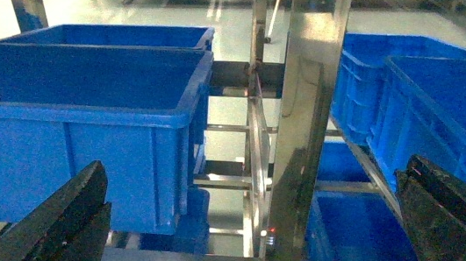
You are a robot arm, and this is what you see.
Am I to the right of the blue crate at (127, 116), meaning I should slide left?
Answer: Yes.
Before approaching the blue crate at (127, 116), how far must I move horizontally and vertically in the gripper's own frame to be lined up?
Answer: 10.9 cm to the left, 14.0 cm down.
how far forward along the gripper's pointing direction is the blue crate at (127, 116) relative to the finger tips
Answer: ~23.6 cm.
